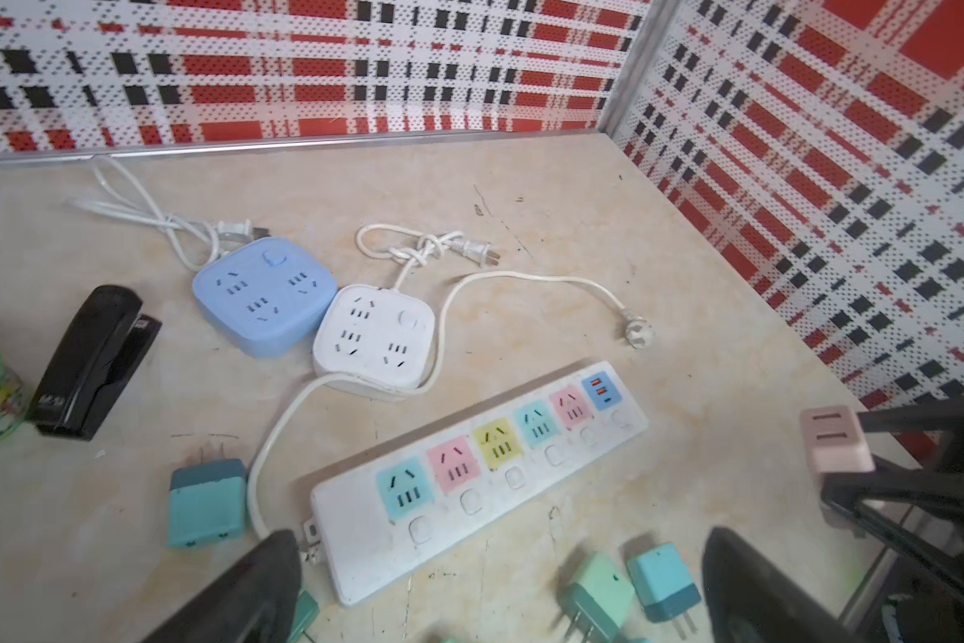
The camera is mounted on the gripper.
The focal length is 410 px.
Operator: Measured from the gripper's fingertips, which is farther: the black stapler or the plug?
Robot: The black stapler.
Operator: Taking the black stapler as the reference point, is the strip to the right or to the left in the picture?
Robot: Right.
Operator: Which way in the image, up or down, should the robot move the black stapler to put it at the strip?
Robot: Down.
